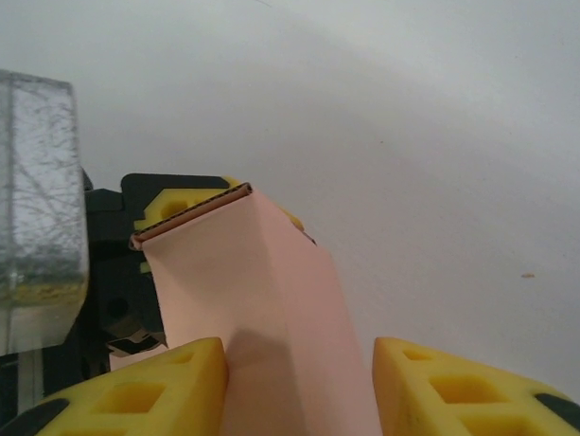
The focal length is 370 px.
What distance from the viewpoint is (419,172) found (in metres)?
0.188

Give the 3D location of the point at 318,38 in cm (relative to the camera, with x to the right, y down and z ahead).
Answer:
(1.8, -11.5, 23.5)

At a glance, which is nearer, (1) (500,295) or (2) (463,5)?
(1) (500,295)

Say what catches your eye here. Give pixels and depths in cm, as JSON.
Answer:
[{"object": "salmon-pink thin card paper box", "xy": [265, 303], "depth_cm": 9.0}]

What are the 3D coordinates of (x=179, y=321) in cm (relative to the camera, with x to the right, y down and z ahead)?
(-2.9, 2.7, 9.7)

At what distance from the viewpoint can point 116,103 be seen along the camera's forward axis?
10.62 inches

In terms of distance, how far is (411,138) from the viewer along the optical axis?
195 mm

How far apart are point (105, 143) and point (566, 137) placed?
276mm

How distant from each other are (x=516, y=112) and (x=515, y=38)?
0.151 feet

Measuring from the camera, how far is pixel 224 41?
25.8 cm

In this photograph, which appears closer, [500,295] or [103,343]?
[103,343]

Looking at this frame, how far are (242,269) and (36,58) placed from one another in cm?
34.1

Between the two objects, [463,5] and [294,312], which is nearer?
[294,312]

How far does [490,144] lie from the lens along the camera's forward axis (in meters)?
0.182

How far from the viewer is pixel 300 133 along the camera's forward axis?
21.6 centimetres

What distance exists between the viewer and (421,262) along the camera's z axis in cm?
17.5

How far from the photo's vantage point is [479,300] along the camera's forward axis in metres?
0.162

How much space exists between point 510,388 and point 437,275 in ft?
0.358
